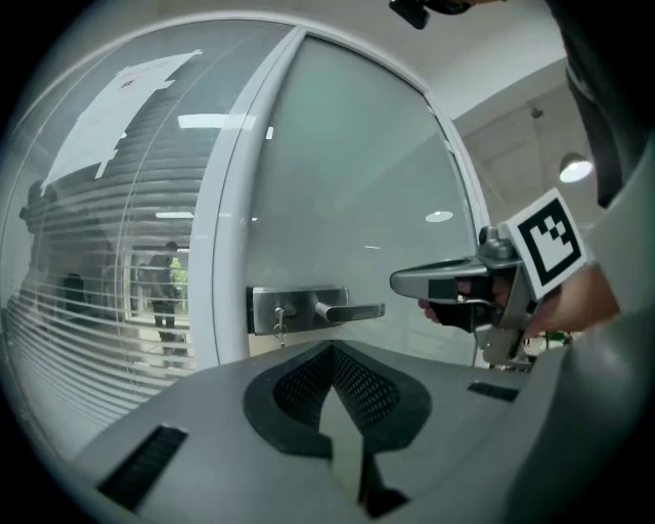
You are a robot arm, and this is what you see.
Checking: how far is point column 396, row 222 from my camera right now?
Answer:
39.2 cm.
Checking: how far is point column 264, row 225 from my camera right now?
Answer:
25.7 cm.
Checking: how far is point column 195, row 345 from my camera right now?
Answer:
14.7 cm.
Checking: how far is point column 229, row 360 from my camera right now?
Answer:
16.5 cm.
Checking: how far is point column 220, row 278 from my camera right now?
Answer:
17.2 cm.
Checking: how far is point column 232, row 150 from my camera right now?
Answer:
18.7 cm.
